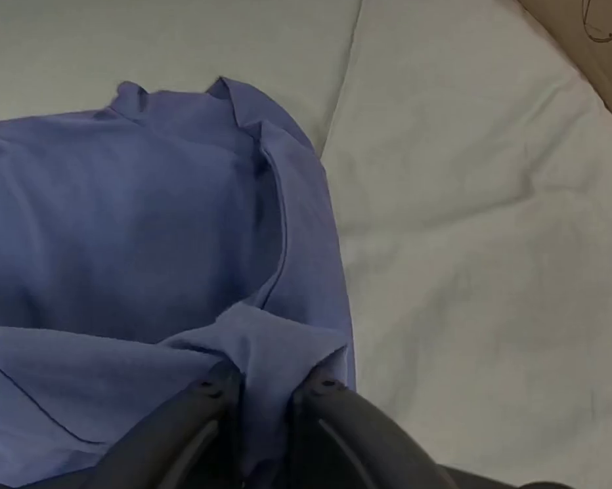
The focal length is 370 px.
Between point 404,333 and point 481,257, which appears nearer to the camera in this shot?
point 404,333

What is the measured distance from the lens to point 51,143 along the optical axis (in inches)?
9.02

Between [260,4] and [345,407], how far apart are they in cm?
47.3

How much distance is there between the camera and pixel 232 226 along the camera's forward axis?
21.2 cm

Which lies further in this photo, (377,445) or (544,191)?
(544,191)

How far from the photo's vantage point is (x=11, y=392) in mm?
128

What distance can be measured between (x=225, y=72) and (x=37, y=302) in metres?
0.259

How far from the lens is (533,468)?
0.171m

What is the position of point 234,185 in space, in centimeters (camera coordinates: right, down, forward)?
(-4.4, -3.6, 22.4)

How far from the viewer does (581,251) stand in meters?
0.249

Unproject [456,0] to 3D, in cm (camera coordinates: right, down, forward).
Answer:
(25.0, -37.3, 47.5)

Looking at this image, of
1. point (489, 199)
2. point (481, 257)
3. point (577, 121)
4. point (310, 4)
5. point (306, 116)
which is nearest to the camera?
point (481, 257)

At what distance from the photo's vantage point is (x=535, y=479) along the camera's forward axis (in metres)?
0.167

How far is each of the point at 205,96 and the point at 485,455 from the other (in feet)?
0.990

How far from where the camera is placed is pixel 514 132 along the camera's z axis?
310mm

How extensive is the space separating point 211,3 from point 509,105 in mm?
381

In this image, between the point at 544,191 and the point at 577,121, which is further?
the point at 577,121

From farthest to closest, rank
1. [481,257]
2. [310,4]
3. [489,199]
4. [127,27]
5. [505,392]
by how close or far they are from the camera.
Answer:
[310,4], [127,27], [489,199], [481,257], [505,392]

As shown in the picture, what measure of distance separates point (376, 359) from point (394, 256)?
6.7cm

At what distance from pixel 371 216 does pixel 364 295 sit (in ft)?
0.186

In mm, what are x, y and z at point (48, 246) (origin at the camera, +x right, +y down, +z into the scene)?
(-157, 4, 192)

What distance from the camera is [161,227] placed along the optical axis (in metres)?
0.208

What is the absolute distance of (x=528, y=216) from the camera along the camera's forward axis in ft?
0.855
